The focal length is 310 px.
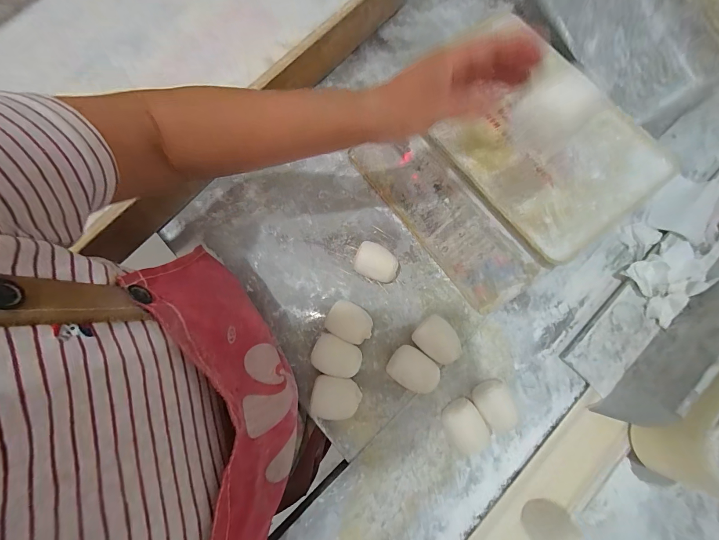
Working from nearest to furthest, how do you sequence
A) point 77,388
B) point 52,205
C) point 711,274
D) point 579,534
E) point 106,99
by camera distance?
1. point 77,388
2. point 52,205
3. point 106,99
4. point 579,534
5. point 711,274

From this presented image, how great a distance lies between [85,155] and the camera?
9.08 inches

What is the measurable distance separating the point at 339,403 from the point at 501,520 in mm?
249

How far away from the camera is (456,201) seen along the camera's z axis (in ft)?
1.429

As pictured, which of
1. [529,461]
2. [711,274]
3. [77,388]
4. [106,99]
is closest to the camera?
[77,388]

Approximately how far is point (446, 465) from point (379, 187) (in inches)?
15.93

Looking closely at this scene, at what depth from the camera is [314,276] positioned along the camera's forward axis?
47.4cm

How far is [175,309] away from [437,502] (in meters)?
0.401

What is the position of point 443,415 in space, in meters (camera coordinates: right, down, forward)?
(0.113, 0.195, 0.424)

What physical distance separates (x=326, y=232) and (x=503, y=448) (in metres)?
0.391

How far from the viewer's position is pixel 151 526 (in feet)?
0.676

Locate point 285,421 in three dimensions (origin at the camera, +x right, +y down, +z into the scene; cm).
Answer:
(-8.3, 17.0, 35.4)

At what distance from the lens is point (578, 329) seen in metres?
0.458

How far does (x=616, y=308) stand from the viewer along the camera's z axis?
0.457m

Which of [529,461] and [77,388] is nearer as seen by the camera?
[77,388]

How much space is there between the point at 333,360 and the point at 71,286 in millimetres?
280

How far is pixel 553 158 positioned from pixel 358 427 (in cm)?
44.4

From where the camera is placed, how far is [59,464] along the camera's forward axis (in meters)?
0.179

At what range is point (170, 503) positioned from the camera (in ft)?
0.715

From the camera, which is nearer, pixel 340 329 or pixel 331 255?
pixel 340 329

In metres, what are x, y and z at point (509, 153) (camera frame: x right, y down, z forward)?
(0.201, -0.156, 0.421)

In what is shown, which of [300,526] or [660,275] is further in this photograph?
[660,275]

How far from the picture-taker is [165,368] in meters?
0.247
